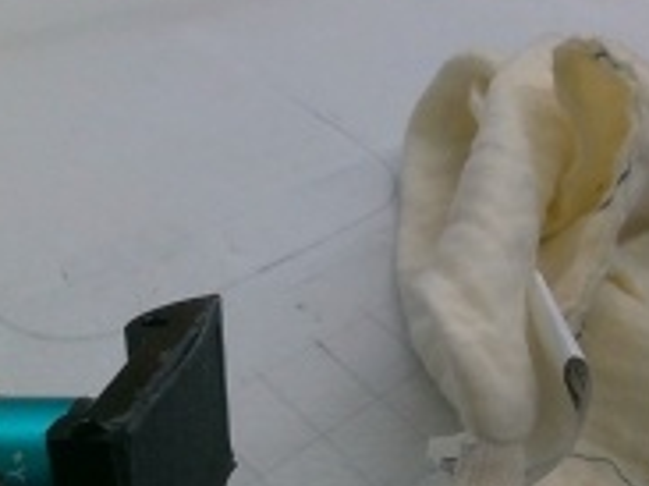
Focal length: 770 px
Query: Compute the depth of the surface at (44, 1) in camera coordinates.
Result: About 0.360 metres
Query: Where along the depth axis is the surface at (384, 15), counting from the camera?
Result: About 0.399 metres
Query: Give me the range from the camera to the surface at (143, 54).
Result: About 0.331 metres
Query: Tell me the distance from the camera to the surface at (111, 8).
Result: About 0.362 metres
